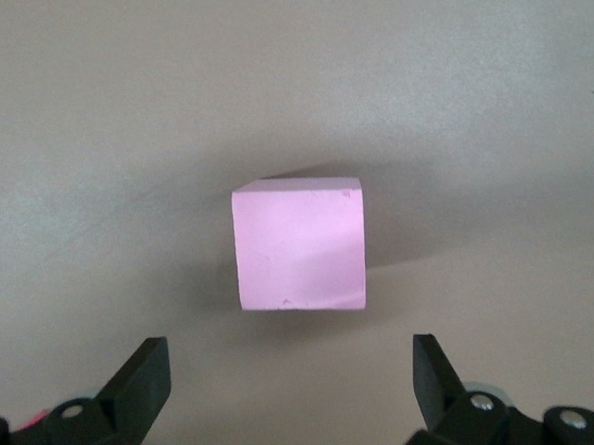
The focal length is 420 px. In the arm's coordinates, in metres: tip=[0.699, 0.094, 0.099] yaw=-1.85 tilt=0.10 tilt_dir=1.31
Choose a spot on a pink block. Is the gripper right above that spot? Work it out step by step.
Pink block: pixel (299, 228)
Where the gripper would land: (305, 299)
Error right in the picture ~ -0.003 m
Error up in the picture ~ 0.036 m
Picture right, in the arm's axes = (cos(yaw), sin(yaw)) = (cos(-1.85), sin(-1.85)) = (-0.276, -0.961)
Picture up, in the arm's axes = (-sin(yaw), cos(yaw)) = (0.961, -0.276)
Move = error right * picture right + error up * picture up = -0.003 * (-0.276, -0.961) + 0.036 * (0.961, -0.276) = (0.035, -0.007) m
Goal = tip + move = (0.699, 0.094) + (0.035, -0.007) = (0.734, 0.087) m
Length of the move = sqrt(0.035**2 + (-0.007)**2) = 0.036 m
Lined up (within 0.02 m)? 0.036 >= 0.02, so no
